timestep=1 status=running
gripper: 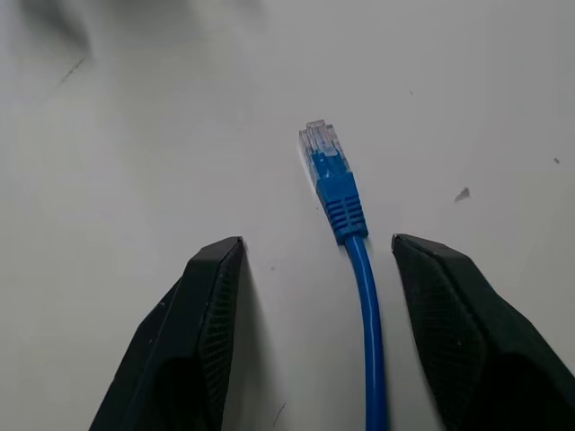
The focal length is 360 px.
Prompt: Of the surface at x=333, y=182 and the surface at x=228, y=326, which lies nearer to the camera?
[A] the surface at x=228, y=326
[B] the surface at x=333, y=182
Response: [A]

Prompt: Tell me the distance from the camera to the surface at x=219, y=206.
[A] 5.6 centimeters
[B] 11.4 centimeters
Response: [B]

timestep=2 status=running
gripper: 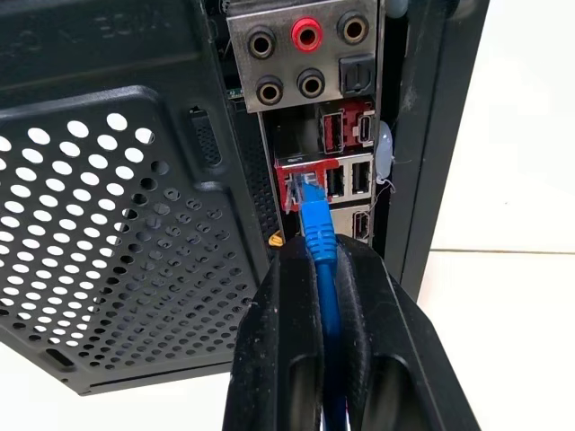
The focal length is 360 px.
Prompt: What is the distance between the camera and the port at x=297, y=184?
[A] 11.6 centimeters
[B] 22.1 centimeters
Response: [A]

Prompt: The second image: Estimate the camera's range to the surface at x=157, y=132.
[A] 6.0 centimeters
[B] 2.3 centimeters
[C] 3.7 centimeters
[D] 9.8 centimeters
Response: [D]

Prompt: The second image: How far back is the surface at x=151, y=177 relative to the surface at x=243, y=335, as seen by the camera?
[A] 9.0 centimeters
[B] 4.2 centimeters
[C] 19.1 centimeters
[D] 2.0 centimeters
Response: [B]

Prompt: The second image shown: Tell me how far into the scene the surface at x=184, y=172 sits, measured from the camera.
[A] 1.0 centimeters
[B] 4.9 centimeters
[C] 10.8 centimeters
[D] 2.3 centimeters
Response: [C]

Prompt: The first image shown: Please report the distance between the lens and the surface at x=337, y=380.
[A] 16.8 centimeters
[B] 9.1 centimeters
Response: [B]

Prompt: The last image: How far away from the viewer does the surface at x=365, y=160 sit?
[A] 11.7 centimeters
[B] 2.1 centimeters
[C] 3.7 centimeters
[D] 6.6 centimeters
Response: [A]

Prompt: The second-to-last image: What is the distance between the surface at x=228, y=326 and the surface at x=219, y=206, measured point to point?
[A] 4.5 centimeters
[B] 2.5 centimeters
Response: [A]

